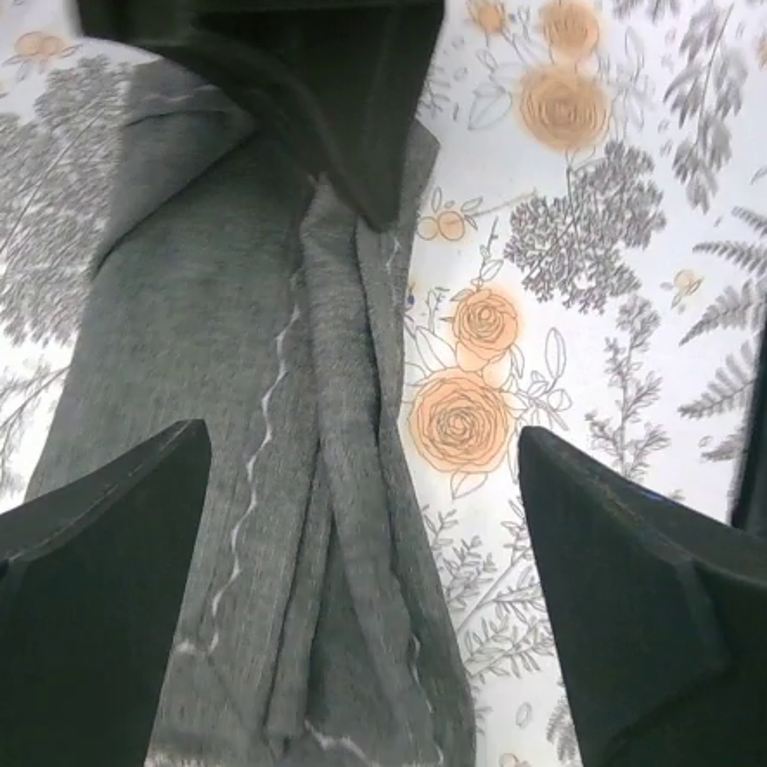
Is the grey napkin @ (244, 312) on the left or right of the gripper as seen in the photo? left
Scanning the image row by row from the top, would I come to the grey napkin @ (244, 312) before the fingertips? Yes.
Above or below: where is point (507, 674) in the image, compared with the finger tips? Point (507, 674) appears below the finger tips in the image.
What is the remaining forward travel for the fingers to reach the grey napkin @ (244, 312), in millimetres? Still 89 millimetres.
